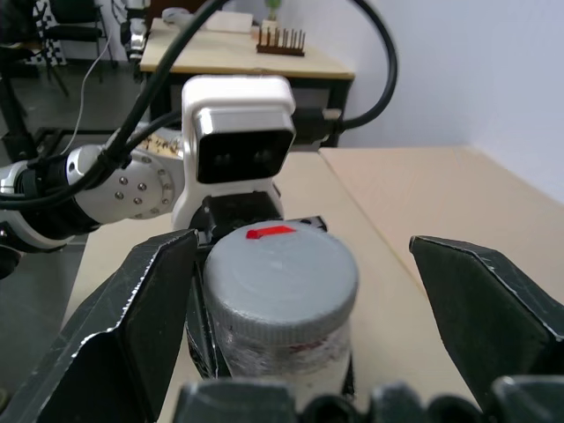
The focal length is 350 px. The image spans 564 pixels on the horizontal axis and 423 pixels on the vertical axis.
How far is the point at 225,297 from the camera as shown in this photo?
3.71 inches

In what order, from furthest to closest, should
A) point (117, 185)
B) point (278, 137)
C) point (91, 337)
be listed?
point (117, 185), point (278, 137), point (91, 337)

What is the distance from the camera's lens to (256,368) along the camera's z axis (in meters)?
0.097

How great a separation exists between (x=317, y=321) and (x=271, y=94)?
0.097 m

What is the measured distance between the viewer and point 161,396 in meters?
0.071

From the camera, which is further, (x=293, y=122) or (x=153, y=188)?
(x=153, y=188)

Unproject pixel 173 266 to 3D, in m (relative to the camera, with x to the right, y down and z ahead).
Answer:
(-0.024, 0.013, 0.079)

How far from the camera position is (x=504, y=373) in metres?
0.067

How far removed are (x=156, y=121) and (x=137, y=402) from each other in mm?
142

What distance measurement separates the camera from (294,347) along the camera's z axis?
91 millimetres

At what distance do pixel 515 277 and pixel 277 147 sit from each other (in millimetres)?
107

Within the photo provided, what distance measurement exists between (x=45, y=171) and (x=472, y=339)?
0.275 meters

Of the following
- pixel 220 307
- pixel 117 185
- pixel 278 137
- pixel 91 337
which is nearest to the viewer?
pixel 91 337

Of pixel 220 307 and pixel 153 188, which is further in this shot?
pixel 153 188

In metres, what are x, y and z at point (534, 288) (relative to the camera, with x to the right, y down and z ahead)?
(0.049, 0.015, 0.066)

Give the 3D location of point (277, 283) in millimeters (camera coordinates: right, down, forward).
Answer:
(0, 20, 99)

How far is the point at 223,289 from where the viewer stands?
9.7 centimetres

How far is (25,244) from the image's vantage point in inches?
9.95

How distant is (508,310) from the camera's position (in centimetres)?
6.5

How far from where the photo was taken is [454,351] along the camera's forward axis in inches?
3.26

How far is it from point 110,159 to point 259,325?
4.59 inches

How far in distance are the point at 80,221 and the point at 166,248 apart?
21.2 centimetres

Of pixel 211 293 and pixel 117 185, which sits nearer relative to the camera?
pixel 211 293
